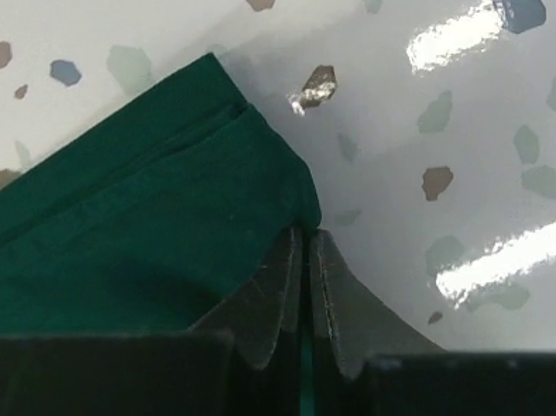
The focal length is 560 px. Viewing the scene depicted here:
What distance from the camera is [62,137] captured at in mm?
175

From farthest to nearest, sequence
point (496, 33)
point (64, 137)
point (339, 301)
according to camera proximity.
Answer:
point (64, 137), point (496, 33), point (339, 301)

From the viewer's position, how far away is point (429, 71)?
15.5cm

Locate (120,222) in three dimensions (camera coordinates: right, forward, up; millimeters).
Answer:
(-48, 175, -4)

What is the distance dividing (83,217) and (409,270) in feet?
0.33

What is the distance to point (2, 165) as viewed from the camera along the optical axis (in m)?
0.18

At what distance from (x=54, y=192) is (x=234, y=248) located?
0.06 m

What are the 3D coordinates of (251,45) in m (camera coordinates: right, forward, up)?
(-0.008, 0.160, 0.047)

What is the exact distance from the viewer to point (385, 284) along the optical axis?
17.2 centimetres

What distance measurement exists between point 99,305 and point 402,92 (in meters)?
0.12

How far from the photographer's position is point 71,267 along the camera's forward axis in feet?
0.59

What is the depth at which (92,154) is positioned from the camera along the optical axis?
17.2 cm

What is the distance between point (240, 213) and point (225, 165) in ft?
0.05

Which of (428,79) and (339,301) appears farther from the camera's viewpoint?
(428,79)

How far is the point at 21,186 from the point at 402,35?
0.12 meters

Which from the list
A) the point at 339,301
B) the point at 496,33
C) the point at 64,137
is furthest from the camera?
the point at 64,137

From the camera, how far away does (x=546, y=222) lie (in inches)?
6.33

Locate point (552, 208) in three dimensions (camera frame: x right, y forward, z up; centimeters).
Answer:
(8.1, 16.0, 0.0)

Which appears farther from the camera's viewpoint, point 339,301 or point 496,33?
point 496,33

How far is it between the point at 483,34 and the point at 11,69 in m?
0.14

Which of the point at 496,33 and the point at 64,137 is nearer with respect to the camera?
the point at 496,33

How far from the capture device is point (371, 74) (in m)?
0.16

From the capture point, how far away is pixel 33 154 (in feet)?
0.58
